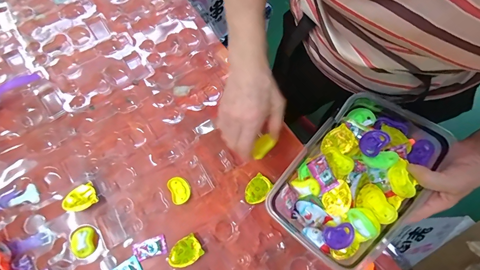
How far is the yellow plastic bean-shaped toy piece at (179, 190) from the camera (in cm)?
46.2
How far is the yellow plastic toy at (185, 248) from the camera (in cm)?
42.6
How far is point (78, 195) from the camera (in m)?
0.44
